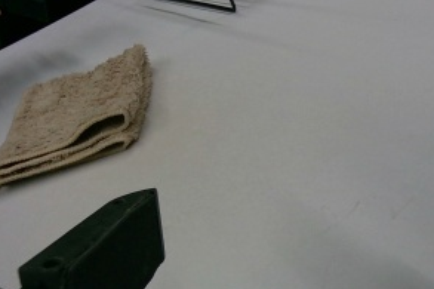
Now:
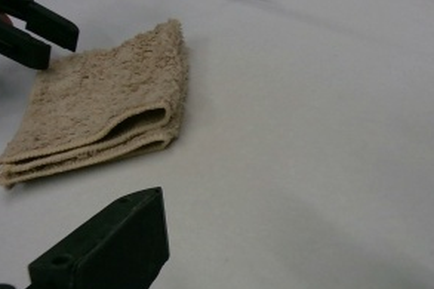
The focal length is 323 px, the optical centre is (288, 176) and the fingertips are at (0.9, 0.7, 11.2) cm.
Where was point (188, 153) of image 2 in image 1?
[145, 151]
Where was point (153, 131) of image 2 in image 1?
[115, 134]
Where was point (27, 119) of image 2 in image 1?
[12, 133]
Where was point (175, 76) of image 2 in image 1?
[135, 89]
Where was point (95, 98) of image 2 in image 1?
[70, 112]
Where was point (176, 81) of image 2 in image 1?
[136, 93]
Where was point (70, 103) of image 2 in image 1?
[48, 117]
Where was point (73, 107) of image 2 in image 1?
[50, 120]
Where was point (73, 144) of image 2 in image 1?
[48, 149]
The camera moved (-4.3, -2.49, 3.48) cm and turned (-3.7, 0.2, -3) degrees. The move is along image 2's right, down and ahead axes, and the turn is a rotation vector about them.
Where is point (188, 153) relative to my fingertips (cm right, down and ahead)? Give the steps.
In image 1: (145, 151)
Lens distortion: small
Corrected for the turn = (145, 151) rotated by (3.7, -0.2, 3) degrees = (145, 122)
Disparity in x = 145 − 188 = -43 px
Pixels from centre = 145 − 288 = -143 px
Depth = (focal length × move right − pixels from centre × move ahead) / disparity = (323 × (-4.3) − (-143) × 3.48) / (-43) = (-1388.9 − (-497.64)) / (-43) = -891.26 / (-43) = 20.7 cm
Right of the camera = (x − centre x) × depth / focal length = (188 − 288) × 20.7 / 323 = -6.4 cm
Down from the camera = (y − centre y) × depth / focal length = (153 − 176) × 20.7 / 323 = -1.5 cm
Offset = (right, down, depth) − fingertips = (-6.4, -1.5, 20.7) − (0.9, 0.7, 11.2) = (-7.3, -2.2, 9.5) cm
Between the fingers? no
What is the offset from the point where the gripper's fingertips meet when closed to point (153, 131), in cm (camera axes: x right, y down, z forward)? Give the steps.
In image 1: (115, 134)
Lens distortion: small
Corrected for the turn = (115, 134) rotated by (3.7, -0.2, 3) degrees = (115, 103)
Disparity in x = 115 − 153 = -38 px
Pixels from centre = 115 − 288 = -173 px
Depth = (focal length × move right − pixels from centre × move ahead) / disparity = (323 × (-4.3) − (-173) × 3.48) / (-38) = (-1388.9 − (-602.04)) / (-38) = -786.86 / (-38) = 20.7 cm
Right of the camera = (x − centre x) × depth / focal length = (153 − 288) × 20.7 / 323 = -8.7 cm
Down from the camera = (y − centre y) × depth / focal length = (131 − 176) × 20.7 / 323 = -2.9 cm
Offset = (right, down, depth) − fingertips = (-8.7, -2.9, 20.7) − (0.9, 0.7, 11.2) = (-9.6, -3.6, 9.5) cm
Between the fingers? no
